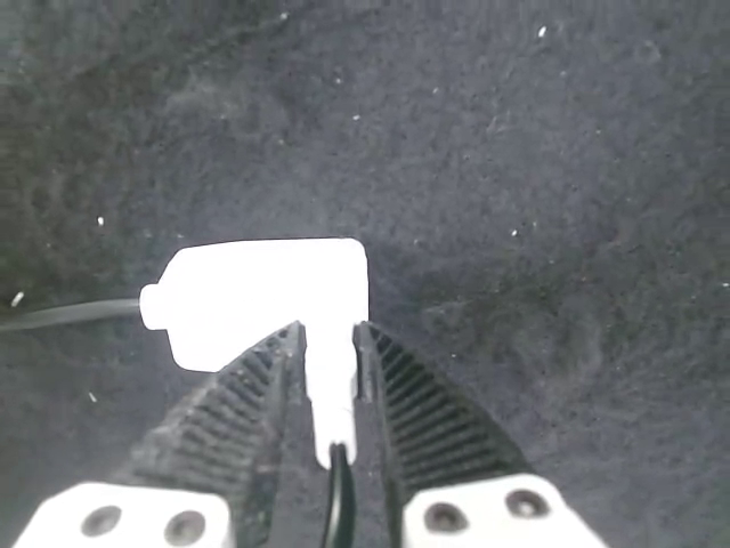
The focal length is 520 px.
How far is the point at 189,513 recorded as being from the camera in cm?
7.4

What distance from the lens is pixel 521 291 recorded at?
136 mm

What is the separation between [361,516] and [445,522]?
0.374 ft

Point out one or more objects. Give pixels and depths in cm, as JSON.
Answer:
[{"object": "white plug", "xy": [332, 394], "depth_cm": 12.0}, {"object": "white socket block", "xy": [268, 291], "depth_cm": 13.0}]

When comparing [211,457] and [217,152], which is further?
[217,152]

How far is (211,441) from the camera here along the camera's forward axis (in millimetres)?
88

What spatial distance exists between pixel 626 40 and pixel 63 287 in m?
0.148

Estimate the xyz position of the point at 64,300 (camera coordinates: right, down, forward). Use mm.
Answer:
(-80, 10, 141)

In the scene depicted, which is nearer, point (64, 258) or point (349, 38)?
point (349, 38)

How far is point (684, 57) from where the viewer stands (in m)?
0.109

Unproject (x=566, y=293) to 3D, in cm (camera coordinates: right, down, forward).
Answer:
(5.4, 0.7, 13.6)

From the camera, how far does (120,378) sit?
0.503ft

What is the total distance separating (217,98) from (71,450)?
12.6 cm

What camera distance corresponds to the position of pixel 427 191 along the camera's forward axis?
0.123m

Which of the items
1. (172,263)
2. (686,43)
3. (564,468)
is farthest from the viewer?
(564,468)

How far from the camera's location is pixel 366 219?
0.127 meters

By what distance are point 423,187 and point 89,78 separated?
0.078 m

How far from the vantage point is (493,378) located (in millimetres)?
149
